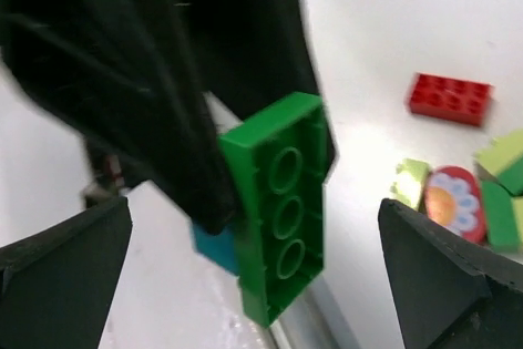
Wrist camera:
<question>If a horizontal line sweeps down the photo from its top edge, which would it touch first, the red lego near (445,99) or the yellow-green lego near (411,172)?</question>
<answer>the red lego</answer>
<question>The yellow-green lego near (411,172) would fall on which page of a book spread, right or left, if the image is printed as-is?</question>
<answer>right</answer>
